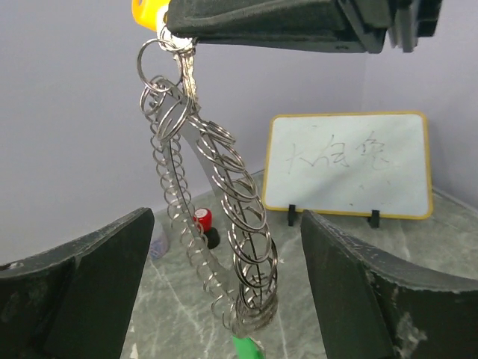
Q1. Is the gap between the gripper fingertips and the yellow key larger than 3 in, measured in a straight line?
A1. Yes.

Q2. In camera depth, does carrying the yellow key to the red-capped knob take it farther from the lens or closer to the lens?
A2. farther

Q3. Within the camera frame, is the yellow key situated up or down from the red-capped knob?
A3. up

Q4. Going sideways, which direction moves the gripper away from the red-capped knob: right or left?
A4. right

